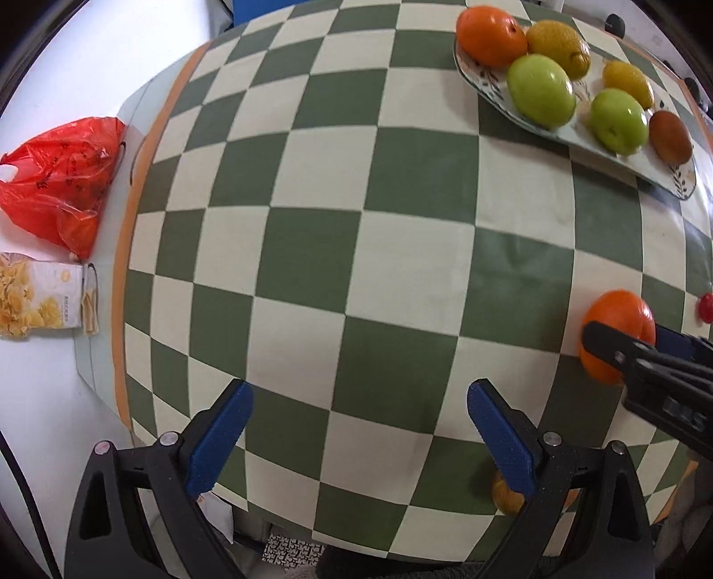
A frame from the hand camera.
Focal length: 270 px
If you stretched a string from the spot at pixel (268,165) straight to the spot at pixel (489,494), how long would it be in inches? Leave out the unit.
13.3
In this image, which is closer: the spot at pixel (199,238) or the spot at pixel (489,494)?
spot at pixel (489,494)
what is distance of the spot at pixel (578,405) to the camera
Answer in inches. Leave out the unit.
5.8
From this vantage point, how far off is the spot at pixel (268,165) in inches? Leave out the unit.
8.3
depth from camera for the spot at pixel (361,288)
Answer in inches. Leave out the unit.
7.5
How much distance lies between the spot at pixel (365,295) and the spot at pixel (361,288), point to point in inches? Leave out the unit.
0.2
